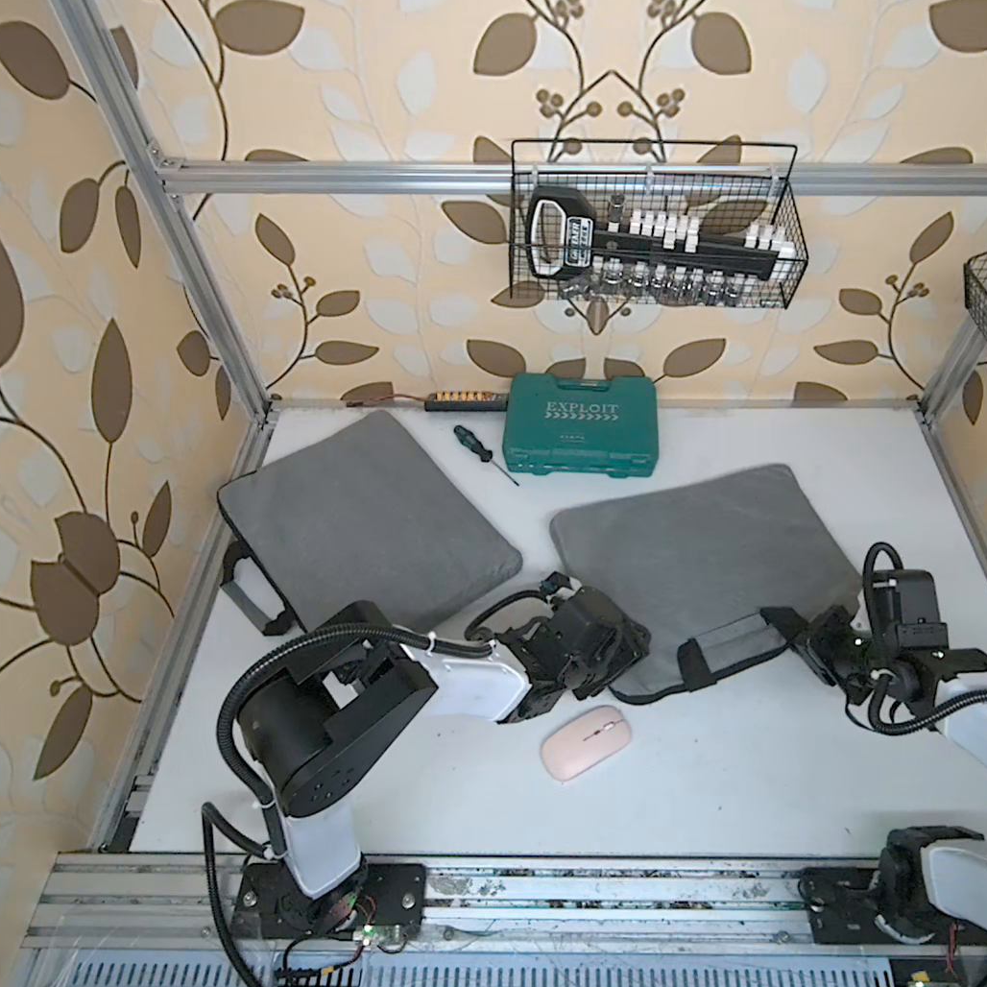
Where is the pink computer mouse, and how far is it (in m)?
(585, 736), 0.852 m
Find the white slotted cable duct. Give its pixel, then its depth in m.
(372, 979), 0.714 m
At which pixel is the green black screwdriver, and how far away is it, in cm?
(462, 432), 117.6 cm
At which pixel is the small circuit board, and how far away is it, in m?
(919, 982), 0.712 m
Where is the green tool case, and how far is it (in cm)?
(558, 425), 115.2 cm
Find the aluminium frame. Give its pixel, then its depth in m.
(56, 903), 0.768 m
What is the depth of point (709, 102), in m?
0.876
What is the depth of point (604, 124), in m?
0.899
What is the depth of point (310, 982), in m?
0.738
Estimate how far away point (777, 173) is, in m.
0.926
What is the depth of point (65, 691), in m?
0.799
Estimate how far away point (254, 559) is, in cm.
100.1
